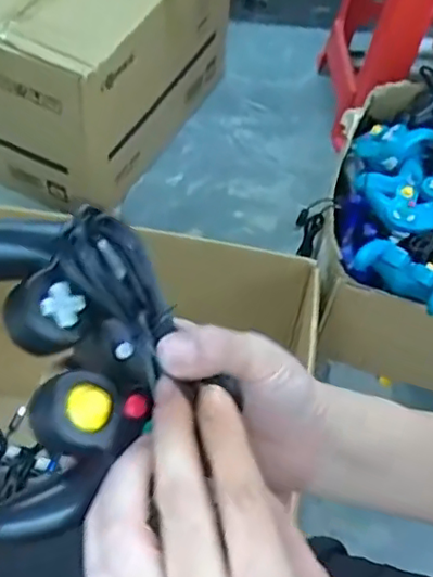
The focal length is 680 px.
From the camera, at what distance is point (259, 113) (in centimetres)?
165.3

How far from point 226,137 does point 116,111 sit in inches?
16.27

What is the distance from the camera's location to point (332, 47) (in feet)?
5.38

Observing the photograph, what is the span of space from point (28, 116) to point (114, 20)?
0.23m

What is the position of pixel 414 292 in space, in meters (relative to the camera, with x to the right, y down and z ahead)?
(0.289, 0.007, 1.009)

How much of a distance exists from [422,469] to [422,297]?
0.67 metres

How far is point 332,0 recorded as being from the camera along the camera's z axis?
1876mm

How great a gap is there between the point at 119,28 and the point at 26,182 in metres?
0.38

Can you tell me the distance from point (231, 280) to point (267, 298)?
65mm

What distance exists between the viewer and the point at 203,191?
58.22 inches

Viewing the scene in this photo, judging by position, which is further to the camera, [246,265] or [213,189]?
[213,189]

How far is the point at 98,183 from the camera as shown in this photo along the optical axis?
137.0 centimetres

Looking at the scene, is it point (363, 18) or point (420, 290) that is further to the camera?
point (363, 18)

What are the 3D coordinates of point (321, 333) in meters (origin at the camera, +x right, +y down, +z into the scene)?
(0.177, 0.077, 1.143)

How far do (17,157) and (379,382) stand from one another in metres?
0.82

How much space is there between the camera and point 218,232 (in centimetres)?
142.8

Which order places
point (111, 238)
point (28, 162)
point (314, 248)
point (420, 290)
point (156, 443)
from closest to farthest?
point (156, 443) < point (111, 238) < point (420, 290) < point (314, 248) < point (28, 162)

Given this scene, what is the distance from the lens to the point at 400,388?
1.21 m

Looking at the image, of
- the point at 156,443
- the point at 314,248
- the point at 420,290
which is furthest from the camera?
the point at 314,248

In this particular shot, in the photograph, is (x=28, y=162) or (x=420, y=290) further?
(x=28, y=162)

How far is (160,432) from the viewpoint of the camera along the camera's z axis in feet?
0.89

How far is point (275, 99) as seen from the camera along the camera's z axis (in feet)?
5.49

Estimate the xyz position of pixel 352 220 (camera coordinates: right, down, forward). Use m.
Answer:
(0.214, -0.105, 1.096)
